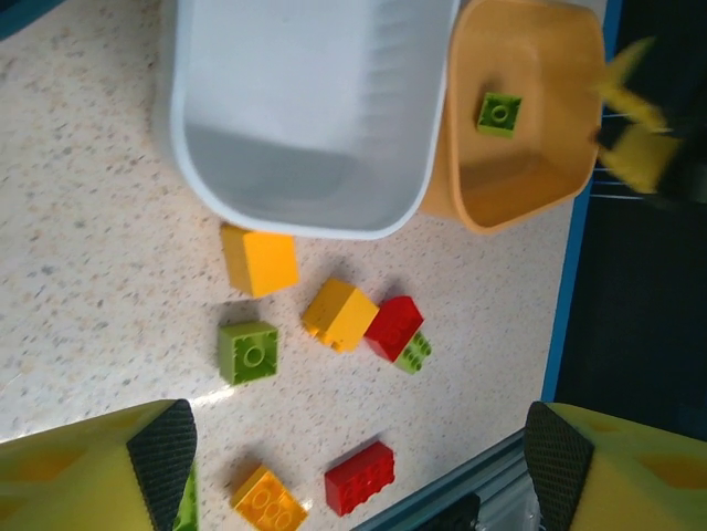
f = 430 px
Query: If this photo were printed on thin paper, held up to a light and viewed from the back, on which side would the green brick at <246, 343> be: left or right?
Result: right
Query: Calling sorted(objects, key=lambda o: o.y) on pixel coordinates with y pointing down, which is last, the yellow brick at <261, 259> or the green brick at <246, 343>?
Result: the green brick
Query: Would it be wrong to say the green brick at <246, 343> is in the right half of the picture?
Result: yes
